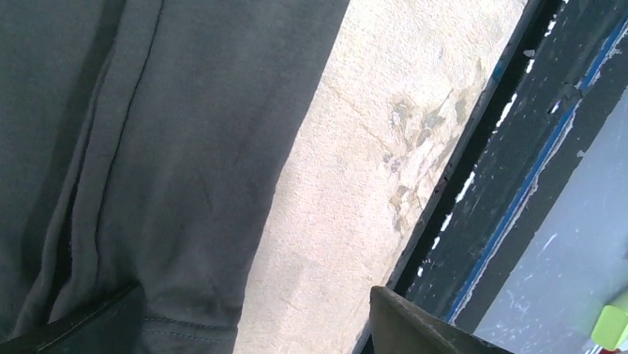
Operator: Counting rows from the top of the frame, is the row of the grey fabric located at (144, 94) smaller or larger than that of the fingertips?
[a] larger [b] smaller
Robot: [b] smaller
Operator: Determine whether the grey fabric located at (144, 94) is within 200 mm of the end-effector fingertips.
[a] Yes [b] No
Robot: [a] Yes
